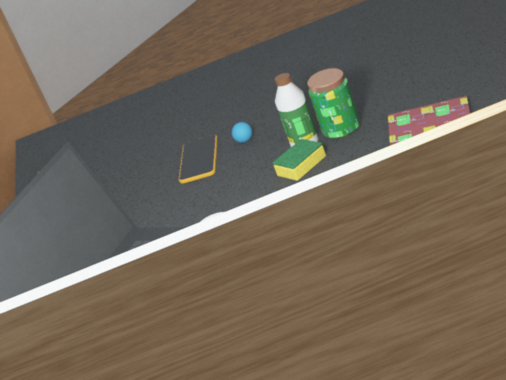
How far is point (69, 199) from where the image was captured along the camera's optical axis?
1.834 m

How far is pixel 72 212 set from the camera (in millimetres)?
1829

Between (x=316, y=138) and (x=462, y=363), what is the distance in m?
0.850

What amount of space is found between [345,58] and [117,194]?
61.2 cm

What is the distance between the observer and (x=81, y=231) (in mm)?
1832

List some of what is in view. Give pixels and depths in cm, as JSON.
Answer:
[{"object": "jar", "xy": [333, 103], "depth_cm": 195.1}, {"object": "phone", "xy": [198, 159], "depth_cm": 209.8}]

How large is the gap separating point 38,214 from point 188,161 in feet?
1.405

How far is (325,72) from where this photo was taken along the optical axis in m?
1.983

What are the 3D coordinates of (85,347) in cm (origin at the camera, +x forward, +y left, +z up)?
(111.4, 18.6, -17.4)

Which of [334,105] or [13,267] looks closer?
[13,267]

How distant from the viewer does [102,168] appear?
222.9cm

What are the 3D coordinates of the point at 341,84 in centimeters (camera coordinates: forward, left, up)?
(194.7, -17.1, 20.5)

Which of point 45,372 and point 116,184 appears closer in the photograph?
point 45,372

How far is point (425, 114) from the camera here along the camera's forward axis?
1947mm

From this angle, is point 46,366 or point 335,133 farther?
point 335,133

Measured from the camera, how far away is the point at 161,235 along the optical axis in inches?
74.24

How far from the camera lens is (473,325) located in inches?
47.76

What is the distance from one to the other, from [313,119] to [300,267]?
3.295 feet
